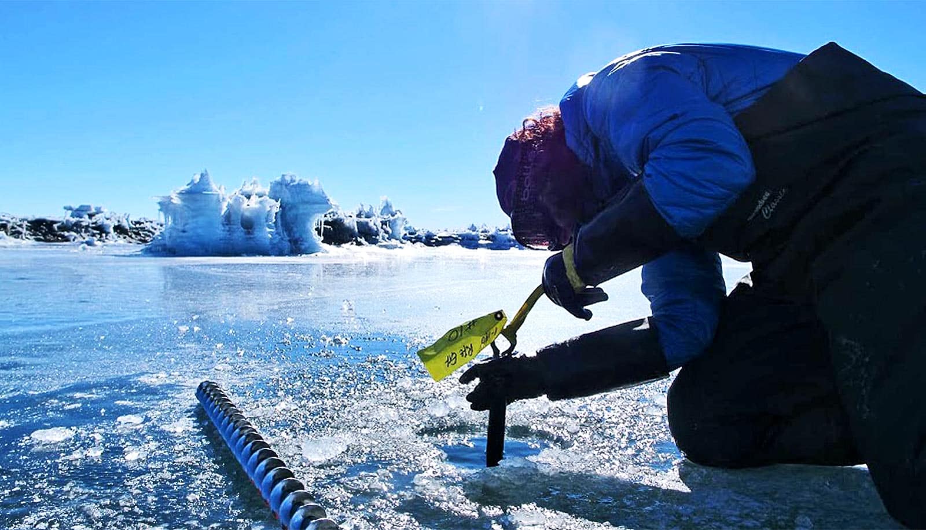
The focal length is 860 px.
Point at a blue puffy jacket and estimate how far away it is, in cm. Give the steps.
Location: (671, 164)
Endpoints: (668, 361), (676, 44)
Span in pixels = √((676 - 668)² + (361 - 44)²) = 317 px
Physical span ≈ 48.6 cm
Depth = focal length × physical span / span in pixels = 860 × 48.6 / 317 = 131.8 cm
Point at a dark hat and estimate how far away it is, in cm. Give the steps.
Location: (524, 194)
Endpoints: (509, 137), (539, 247)
Span in pixels = √((539 - 509)² + (247 - 137)²) = 114 px
Physical span ≈ 20.4 cm
Depth = focal length × physical span / span in pixels = 860 × 20.4 / 114 = 153.9 cm
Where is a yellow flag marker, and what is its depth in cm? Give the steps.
Location: (461, 344)
Endpoints: (425, 367), (506, 316)
Span in pixels = √((506 - 425)² + (367 - 316)²) = 96 px
Physical span ≈ 16.1 cm
Depth = focal length × physical span / span in pixels = 860 × 16.1 / 96 = 144.2 cm
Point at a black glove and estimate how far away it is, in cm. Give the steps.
Location: (572, 367)
Endpoints: (460, 382), (660, 348)
Span in pixels = √((660 - 460)² + (382 - 348)²) = 203 px
Physical span ≈ 34.3 cm
Depth = focal length × physical span / span in pixels = 860 × 34.3 / 203 = 145.3 cm
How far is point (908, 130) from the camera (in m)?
1.211
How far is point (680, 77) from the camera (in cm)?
128.5
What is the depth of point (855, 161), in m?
1.221
